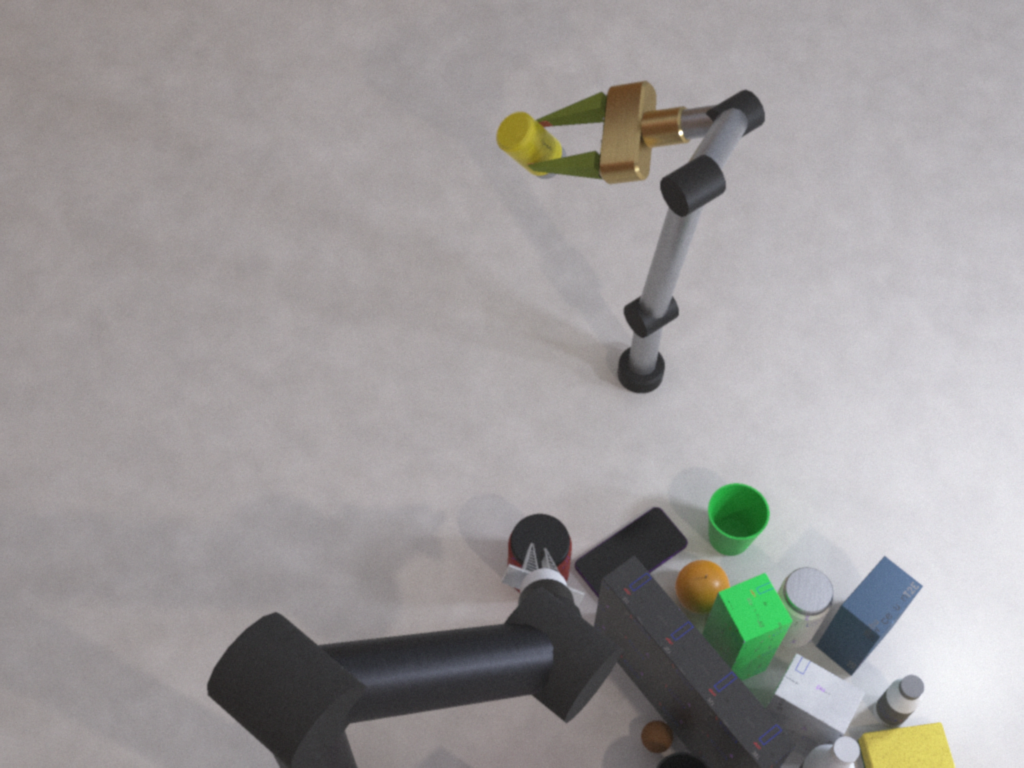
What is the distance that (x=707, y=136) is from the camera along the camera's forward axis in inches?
68.57

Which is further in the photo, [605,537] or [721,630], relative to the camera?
[605,537]

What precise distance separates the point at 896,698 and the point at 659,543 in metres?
0.391

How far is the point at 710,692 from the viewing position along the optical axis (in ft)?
5.445

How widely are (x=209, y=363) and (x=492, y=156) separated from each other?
1.963ft

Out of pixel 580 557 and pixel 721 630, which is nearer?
pixel 721 630

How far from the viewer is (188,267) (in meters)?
2.210

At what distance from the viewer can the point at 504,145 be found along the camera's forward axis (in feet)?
6.420

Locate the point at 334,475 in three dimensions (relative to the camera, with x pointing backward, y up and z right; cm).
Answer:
(-202.9, -13.6, -26.4)

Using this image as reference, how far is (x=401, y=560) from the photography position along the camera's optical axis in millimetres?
1963

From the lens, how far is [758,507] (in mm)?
1934

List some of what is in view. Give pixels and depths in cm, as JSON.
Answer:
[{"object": "jar", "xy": [528, 142], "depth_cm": 194.4}]

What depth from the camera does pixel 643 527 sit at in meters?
1.982

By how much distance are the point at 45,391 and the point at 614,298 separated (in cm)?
89.7

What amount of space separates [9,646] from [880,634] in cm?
117.9

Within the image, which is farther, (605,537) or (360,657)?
(605,537)

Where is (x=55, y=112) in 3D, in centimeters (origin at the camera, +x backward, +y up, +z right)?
(-236.6, 47.0, -79.1)

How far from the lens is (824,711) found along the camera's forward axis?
170.0 cm
